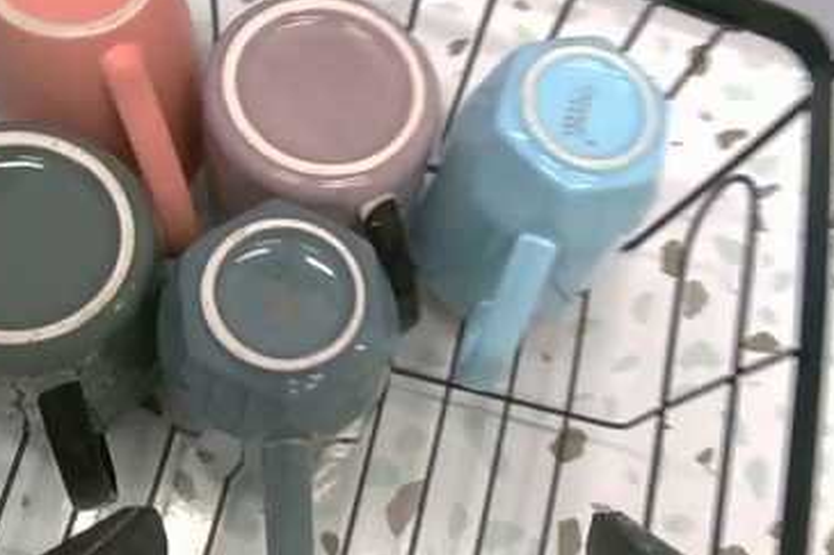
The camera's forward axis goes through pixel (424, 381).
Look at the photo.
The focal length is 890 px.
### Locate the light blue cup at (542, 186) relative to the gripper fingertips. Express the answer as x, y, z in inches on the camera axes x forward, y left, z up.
(5.6, -1.9, 3.5)

